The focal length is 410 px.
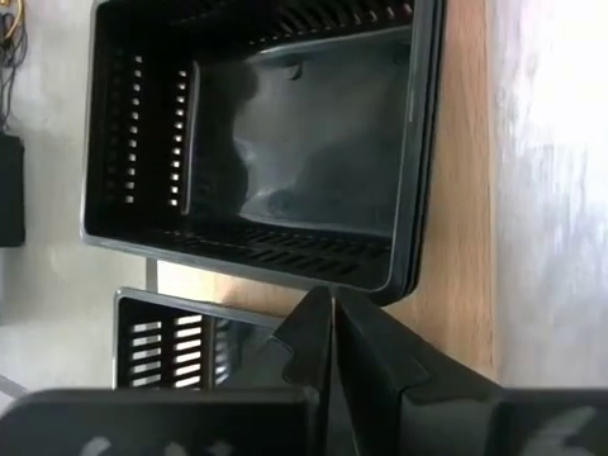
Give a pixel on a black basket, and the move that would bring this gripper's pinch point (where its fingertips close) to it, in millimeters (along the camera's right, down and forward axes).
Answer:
[265, 133], offset (-27, -68, 100)

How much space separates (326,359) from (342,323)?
0.021 metres

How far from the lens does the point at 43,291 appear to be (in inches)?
76.29

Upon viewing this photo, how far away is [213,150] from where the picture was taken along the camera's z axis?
0.730 feet

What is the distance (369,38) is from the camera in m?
0.182

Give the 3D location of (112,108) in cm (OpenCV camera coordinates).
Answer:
(-9.0, -5.6, 19.1)

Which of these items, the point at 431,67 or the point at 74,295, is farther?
the point at 74,295

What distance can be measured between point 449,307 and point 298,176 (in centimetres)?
9.1

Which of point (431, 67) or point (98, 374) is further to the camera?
point (98, 374)

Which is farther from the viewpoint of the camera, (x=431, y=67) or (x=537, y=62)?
(x=537, y=62)

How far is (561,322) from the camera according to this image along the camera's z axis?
0.593 ft

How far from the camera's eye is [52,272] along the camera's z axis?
6.229 ft

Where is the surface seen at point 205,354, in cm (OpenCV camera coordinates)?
(-5.4, 7.0, 22.5)

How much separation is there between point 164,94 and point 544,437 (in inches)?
8.58

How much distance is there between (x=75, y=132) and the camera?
5.978ft

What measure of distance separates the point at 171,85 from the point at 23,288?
2.309 metres

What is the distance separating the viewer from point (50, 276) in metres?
1.912

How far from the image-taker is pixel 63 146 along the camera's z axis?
1.864 metres
